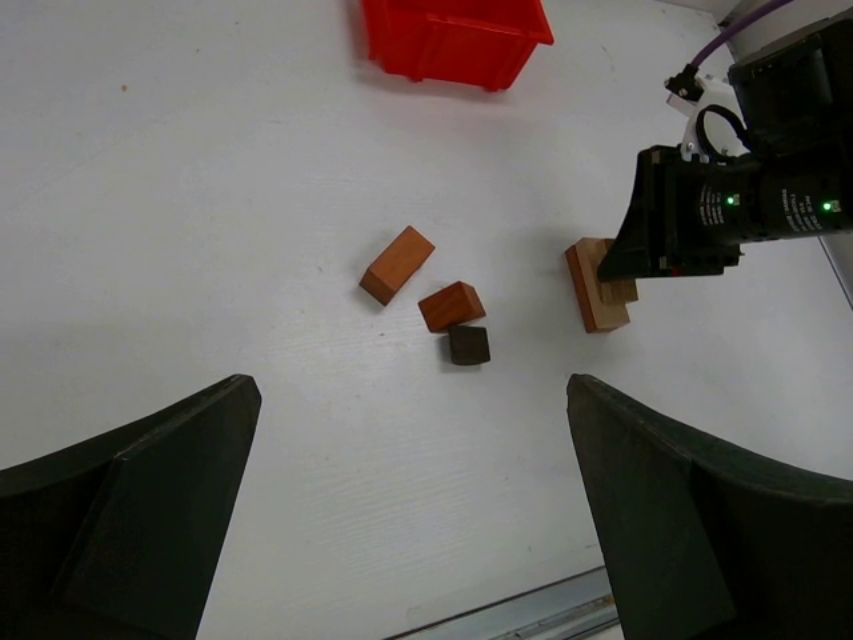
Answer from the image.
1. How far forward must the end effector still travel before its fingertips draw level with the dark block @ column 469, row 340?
7.2 inches
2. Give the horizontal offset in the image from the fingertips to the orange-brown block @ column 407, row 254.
left: 0.5 inches
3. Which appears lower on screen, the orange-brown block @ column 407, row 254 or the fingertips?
the fingertips
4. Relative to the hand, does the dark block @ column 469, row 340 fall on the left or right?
right
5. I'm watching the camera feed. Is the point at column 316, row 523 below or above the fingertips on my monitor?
below
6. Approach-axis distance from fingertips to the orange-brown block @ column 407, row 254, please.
9.2 inches
